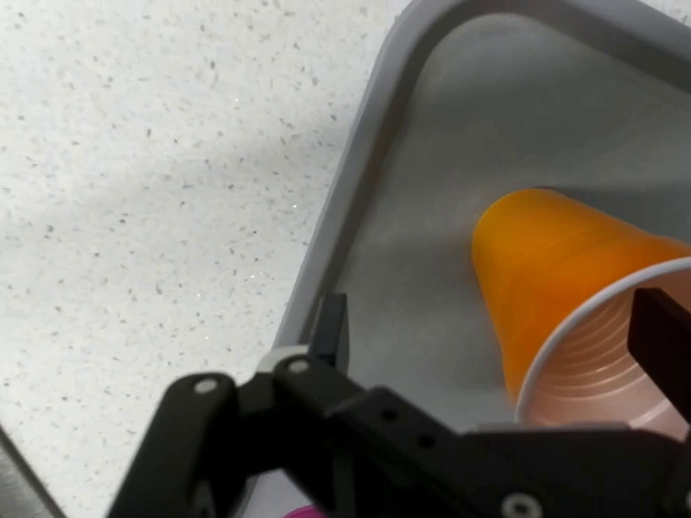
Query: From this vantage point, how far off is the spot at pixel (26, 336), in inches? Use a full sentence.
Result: From where the picture was taken, the spot at pixel (26, 336) is about 10.6 in away.
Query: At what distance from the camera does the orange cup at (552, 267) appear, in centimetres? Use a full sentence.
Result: From the lens, the orange cup at (552, 267) is about 16.6 cm away.
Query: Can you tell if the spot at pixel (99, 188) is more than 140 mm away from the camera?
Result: Yes
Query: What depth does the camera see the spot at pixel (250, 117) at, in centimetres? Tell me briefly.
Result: The spot at pixel (250, 117) sits 22.8 cm from the camera.
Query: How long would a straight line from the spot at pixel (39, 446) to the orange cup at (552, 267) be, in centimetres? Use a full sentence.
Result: Taking depth into account, the spot at pixel (39, 446) and the orange cup at (552, 267) are 28.4 cm apart.
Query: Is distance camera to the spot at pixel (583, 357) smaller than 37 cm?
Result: Yes
